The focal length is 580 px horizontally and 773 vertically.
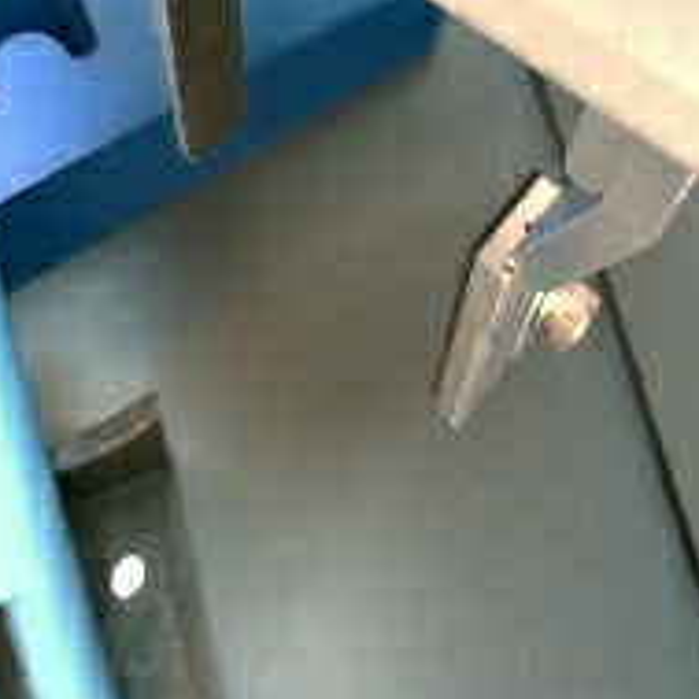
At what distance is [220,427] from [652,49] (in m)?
0.19

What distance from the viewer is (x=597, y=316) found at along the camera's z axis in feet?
0.93

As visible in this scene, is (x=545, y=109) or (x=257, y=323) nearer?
(x=257, y=323)

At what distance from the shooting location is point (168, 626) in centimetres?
20.1

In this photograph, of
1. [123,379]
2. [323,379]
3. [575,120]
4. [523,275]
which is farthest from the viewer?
[575,120]

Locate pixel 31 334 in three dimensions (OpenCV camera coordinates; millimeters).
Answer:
(-125, -4, 215)

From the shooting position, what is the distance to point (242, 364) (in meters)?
0.23

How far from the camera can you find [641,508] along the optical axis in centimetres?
26.8

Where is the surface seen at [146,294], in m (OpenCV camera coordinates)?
(-0.083, -0.017, 0.230)

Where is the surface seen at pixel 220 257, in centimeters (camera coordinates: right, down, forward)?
(-5.5, -2.9, 24.1)

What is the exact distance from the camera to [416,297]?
0.26m

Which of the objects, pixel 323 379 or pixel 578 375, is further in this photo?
pixel 578 375

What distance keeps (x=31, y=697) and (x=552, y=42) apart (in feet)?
0.68

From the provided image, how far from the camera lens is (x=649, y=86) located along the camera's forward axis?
0.232ft

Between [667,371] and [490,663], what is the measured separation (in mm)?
125

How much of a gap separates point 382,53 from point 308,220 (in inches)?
2.65

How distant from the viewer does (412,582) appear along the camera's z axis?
234mm

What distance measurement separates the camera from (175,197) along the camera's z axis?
242mm

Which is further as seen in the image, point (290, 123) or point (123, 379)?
point (290, 123)

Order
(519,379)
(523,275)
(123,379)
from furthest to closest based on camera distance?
(519,379) > (123,379) > (523,275)

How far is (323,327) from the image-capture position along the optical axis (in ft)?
0.81

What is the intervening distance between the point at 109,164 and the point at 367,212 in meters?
0.12

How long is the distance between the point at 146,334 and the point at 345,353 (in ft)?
0.27
